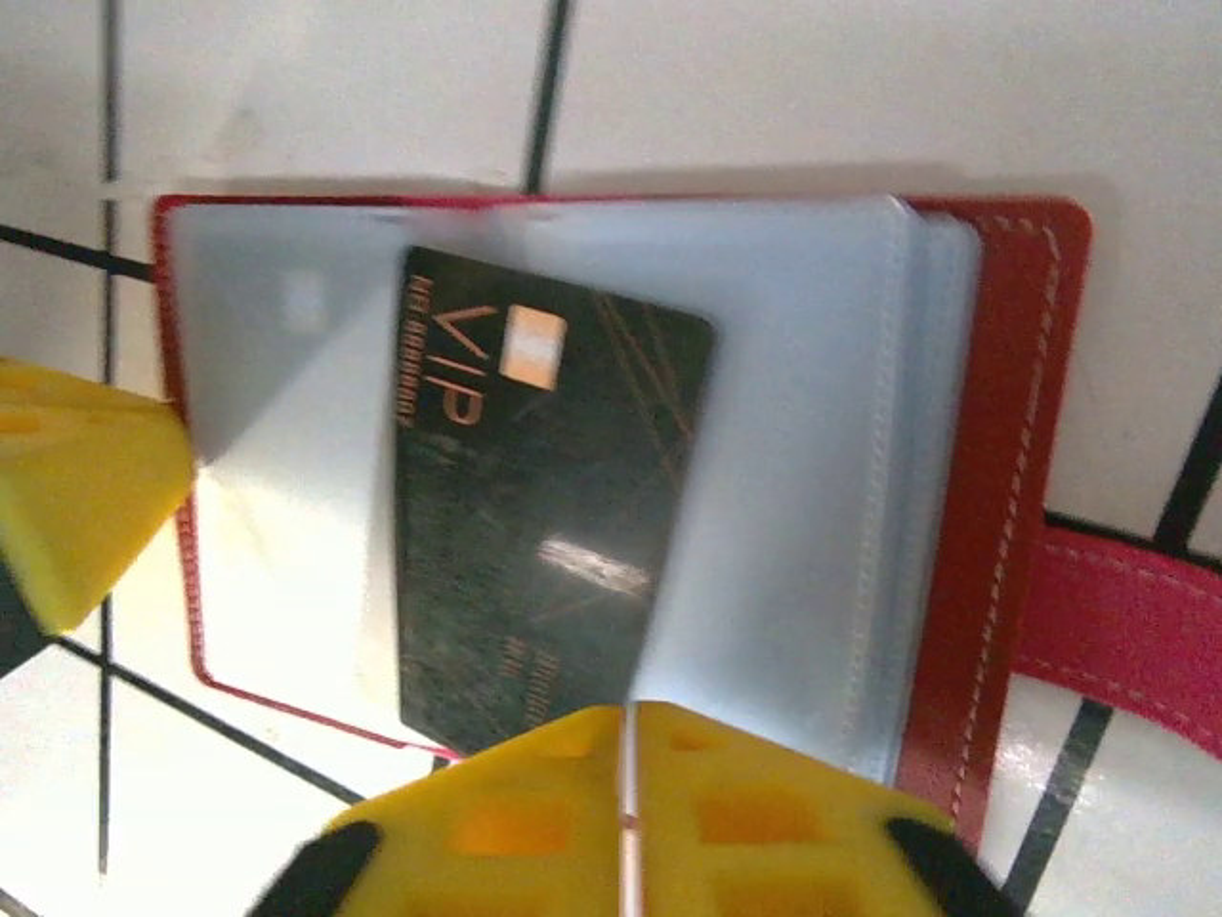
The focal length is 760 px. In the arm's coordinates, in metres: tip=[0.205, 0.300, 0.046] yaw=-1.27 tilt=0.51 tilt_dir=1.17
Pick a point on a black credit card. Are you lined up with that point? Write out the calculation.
Black credit card: at (548, 392)
Spot straight below the gripper: (685, 674)
Error right in the picture ≈ -0.021 m
Error up in the picture ≈ 0.043 m
Picture right, in the arm's axes = (cos(yaw), sin(yaw)) = (cos(-1.27), sin(-1.27)) = (0.296, -0.955)
Picture up, in the arm's axes = (-sin(yaw), cos(yaw)) = (0.955, 0.296)
Move = error right × picture right + error up × picture up = -0.021 × (0.296, -0.955) + 0.043 × (0.955, 0.296) = (0.035, 0.033) m
Target = tip + move = (0.205, 0.300) + (0.035, 0.033) = (0.240, 0.333) m
Distance to move = √(0.035² + 0.033²) = 0.048 m
Lined up (within 0.02 m)? 0.048 ≥ 0.02, so no
